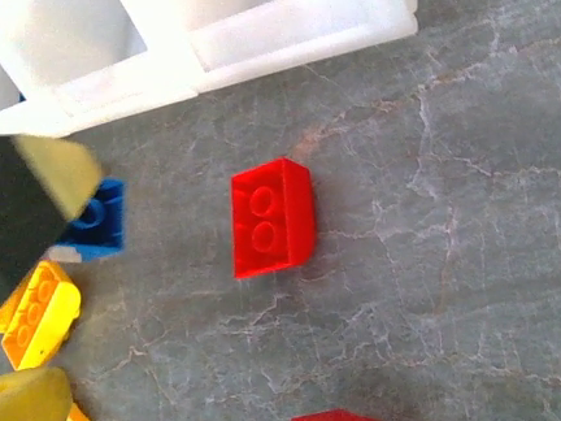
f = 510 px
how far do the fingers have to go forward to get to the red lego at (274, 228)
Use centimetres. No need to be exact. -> Still 12 centimeters.
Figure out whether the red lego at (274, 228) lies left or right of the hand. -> It's left for the red lego at (274, 228).
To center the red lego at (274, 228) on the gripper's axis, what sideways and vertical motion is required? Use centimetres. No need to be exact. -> It's 2 centimeters left and 3 centimeters down in the gripper's frame.
